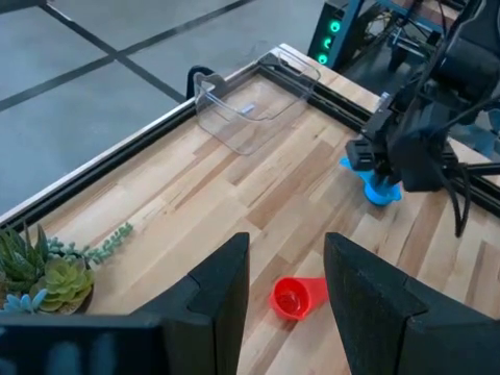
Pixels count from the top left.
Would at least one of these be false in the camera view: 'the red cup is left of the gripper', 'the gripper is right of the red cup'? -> yes
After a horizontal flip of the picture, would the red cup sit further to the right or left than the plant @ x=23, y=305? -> left
